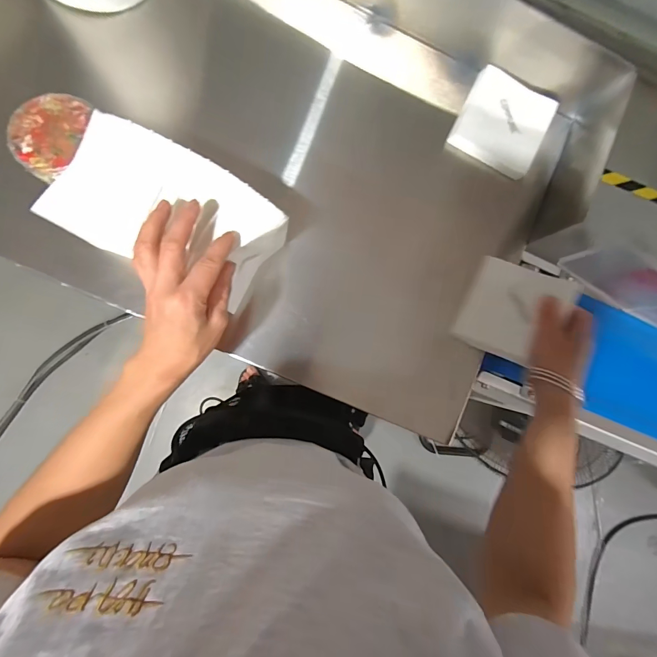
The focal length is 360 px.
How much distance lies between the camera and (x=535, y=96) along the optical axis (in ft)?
1.65

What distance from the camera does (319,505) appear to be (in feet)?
0.78

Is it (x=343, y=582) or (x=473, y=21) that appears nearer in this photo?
(x=343, y=582)

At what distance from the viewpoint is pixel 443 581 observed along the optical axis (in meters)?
0.22

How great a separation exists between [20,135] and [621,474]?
1.95 metres

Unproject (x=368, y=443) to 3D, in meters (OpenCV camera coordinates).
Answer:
(0.146, 0.425, 1.323)

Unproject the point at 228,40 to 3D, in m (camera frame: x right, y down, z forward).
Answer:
(-0.235, -0.675, 0.841)

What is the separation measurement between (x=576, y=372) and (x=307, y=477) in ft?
1.16

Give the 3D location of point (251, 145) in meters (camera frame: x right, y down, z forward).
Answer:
(-0.230, -0.547, 1.072)

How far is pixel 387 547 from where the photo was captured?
8.79 inches

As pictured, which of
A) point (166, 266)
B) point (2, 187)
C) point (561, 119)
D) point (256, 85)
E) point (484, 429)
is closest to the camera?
point (166, 266)

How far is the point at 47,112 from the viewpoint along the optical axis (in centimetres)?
35.7

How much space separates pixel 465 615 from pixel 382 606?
0.05m

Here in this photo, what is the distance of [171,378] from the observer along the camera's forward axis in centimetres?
31.8

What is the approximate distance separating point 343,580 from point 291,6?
1188 mm

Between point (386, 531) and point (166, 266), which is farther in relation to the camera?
point (166, 266)

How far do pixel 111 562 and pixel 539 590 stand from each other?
338 mm

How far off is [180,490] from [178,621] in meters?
0.07

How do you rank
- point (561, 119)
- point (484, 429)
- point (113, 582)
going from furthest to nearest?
point (484, 429) > point (561, 119) > point (113, 582)

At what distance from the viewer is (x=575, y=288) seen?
449 millimetres

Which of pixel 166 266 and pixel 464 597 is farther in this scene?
pixel 166 266

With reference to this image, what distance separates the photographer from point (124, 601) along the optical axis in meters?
0.17

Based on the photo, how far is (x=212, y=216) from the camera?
34.6 centimetres
